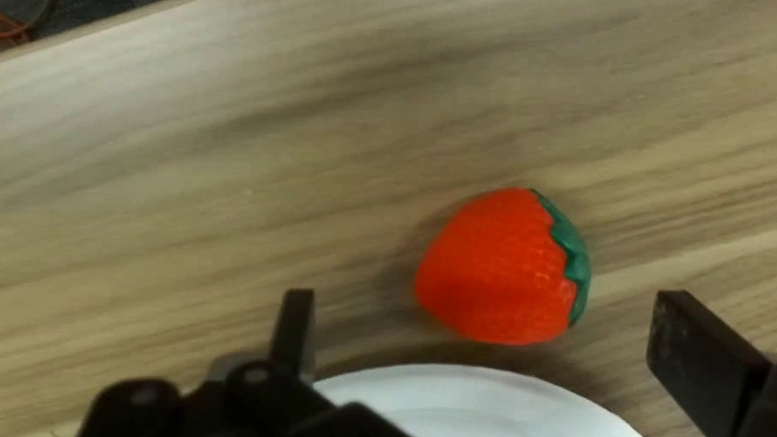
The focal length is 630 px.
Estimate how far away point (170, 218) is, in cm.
20.0
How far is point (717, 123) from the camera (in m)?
0.200
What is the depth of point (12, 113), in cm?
18.8
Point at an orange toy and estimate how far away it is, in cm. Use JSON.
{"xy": [503, 273], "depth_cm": 16.9}
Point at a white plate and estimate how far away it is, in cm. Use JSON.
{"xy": [464, 407], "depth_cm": 20.4}
